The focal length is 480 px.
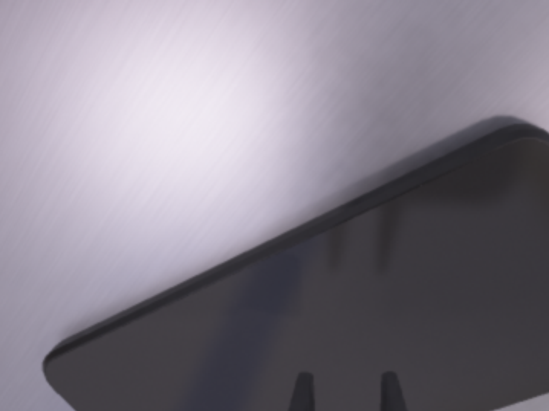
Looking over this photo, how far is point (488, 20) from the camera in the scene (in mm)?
98

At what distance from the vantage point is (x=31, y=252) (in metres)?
0.140

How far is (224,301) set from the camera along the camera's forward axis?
0.410ft

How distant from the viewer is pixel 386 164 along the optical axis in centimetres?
11.2

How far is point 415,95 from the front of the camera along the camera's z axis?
0.106m

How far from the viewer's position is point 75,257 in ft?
0.453

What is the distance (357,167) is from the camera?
114mm

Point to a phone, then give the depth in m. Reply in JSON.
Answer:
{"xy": [349, 307], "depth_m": 0.119}

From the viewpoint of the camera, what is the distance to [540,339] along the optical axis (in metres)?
0.112
